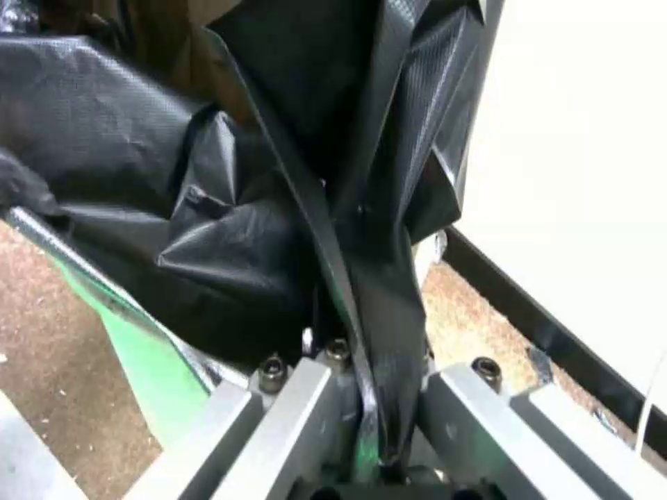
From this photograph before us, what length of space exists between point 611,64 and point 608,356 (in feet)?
1.16

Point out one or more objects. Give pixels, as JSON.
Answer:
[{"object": "bag", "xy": [375, 278]}]

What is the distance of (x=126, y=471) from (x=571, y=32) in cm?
62.2

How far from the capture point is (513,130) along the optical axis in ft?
1.57

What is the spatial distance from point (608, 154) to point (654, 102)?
2.31 inches

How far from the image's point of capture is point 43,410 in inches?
14.18

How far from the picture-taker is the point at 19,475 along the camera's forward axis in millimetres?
333

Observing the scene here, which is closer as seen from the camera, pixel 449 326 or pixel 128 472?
pixel 128 472

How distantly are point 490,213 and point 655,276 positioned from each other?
218 mm

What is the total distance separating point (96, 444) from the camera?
35.8cm

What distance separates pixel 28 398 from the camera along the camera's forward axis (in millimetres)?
361

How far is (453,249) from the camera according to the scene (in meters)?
0.61

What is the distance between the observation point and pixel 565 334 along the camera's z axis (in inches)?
22.17

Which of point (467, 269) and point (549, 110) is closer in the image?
point (549, 110)

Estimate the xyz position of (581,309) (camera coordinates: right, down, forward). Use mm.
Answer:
(399, 71, 536)

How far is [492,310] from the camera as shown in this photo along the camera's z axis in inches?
23.84

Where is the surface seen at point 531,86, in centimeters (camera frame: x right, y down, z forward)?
(26.4, -16.2, 44.2)
